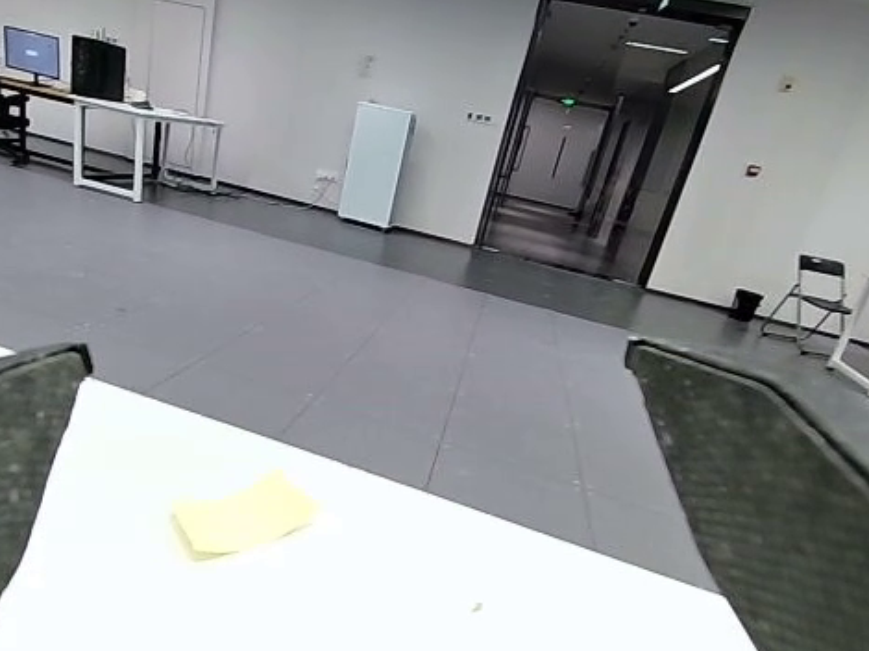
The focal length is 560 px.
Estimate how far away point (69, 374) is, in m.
0.092
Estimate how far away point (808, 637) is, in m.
0.060
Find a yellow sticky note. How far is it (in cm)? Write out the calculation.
Pixel: (235, 524)
Edges: (183, 535), (308, 495)
Size in pixels = √((308 - 183)² + (535 - 495)²) = 131 px
Actual size ≈ 9.0 cm
Depth = focal length × actual size / size in pixels = 560 × 9.0 / 131 = 38.5 cm
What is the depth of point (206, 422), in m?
0.478
